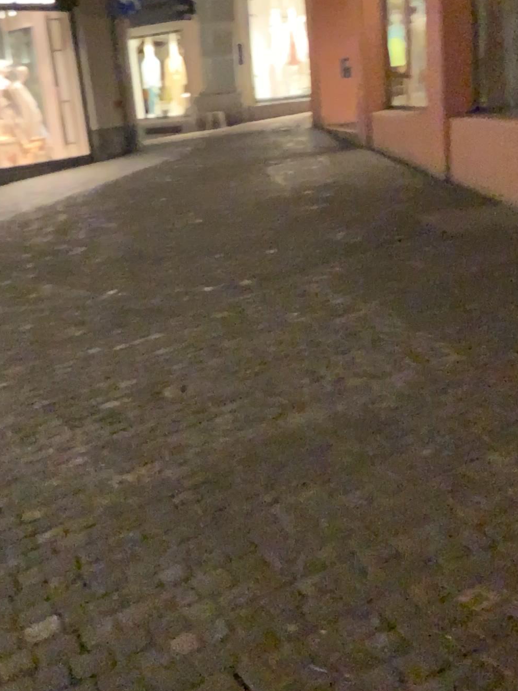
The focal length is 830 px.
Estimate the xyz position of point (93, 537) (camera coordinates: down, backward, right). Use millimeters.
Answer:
(618, -2721, -534)

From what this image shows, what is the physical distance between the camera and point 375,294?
4.73 metres

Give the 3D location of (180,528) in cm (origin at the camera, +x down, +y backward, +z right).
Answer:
(58, -268, -25)

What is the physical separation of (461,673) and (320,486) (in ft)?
3.18

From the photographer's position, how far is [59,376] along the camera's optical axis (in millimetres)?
4340

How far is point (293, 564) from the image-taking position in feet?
7.85

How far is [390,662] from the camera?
1.96m

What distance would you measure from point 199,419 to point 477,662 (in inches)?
70.1

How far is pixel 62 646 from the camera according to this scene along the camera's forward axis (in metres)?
2.21

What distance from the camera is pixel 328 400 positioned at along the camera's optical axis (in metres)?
3.45

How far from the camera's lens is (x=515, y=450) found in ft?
9.19

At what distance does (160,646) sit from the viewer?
7.04 feet

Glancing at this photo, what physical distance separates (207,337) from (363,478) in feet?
6.17

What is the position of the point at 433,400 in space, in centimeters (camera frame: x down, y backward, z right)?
(21, -329, 68)

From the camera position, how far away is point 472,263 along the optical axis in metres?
5.01
